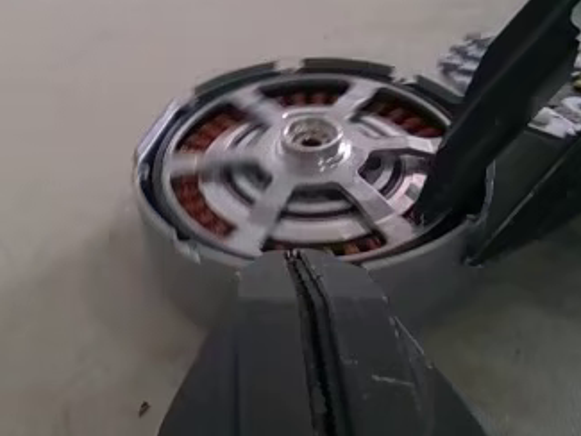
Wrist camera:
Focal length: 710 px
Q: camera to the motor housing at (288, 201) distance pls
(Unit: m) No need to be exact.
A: The motor housing at (288, 201) sits about 0.17 metres away.
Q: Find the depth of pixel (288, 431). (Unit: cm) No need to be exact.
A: It's roughly 6 centimetres from the lens.
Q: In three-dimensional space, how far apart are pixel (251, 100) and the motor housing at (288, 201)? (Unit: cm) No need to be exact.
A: Straight line: 4 centimetres.
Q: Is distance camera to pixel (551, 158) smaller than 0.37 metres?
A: yes
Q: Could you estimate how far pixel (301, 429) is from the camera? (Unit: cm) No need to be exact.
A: It's 6 centimetres away.
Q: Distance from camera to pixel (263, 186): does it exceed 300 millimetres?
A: no
